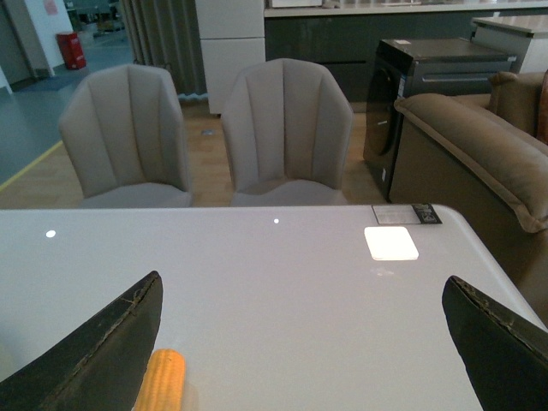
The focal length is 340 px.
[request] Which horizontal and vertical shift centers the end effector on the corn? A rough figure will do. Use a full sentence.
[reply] For the TCP to aim directly at the corn, the required in-plane correction is 132 millimetres to the left and 288 millimetres down.
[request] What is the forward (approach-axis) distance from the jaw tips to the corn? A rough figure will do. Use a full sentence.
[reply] Depth-wise, along the approach, the corn lies in front of the fingers by 142 millimetres.
